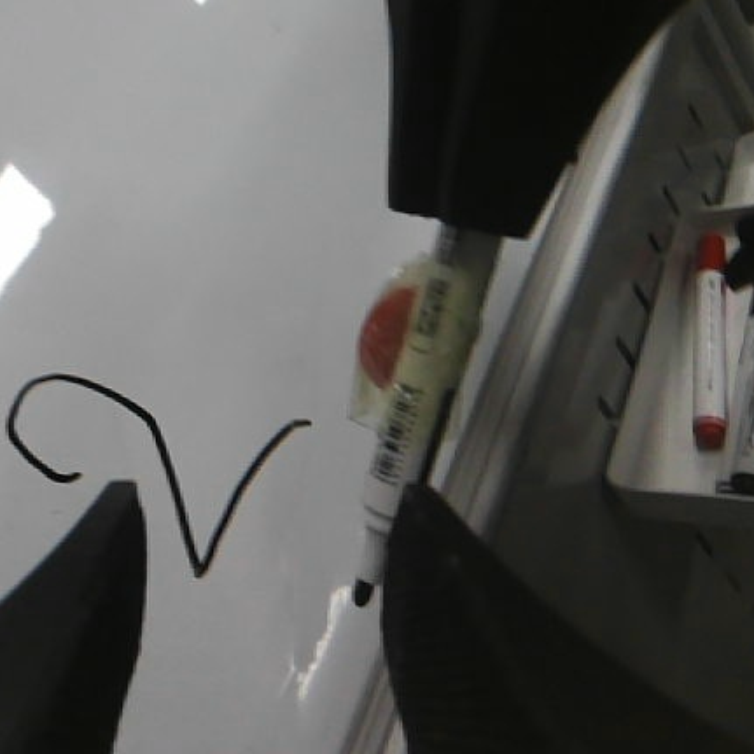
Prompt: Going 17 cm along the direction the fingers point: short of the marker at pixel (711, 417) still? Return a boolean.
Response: true

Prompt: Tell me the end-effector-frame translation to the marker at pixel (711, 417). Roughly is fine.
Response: right 22 cm / down 13 cm / forward 28 cm

